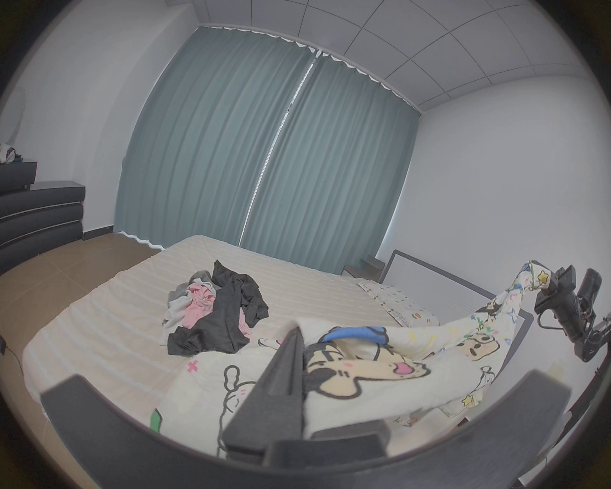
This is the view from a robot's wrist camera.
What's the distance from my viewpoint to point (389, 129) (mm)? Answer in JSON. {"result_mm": 1673}
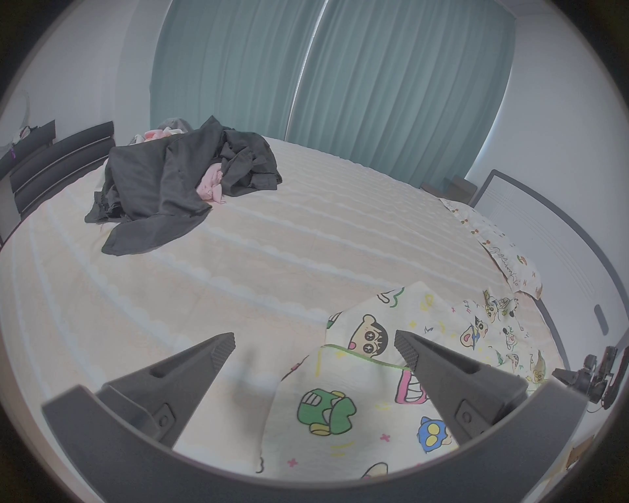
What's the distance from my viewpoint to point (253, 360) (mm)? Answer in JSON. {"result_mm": 128}
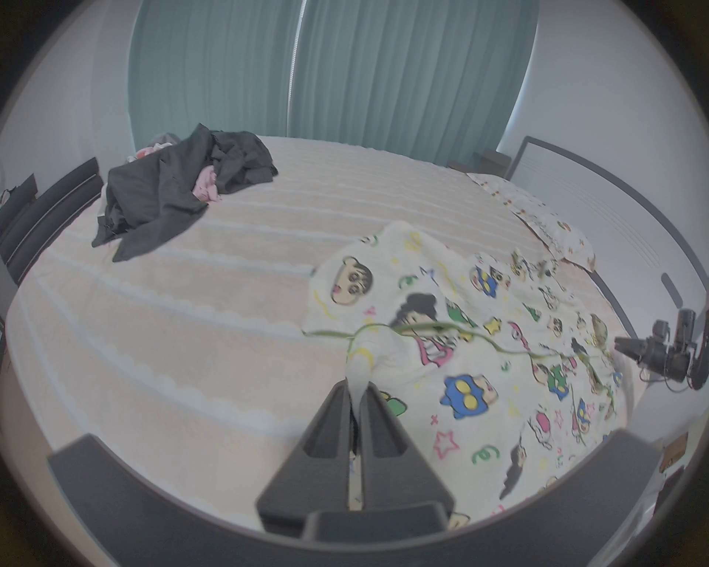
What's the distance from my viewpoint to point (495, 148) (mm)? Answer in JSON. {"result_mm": 1149}
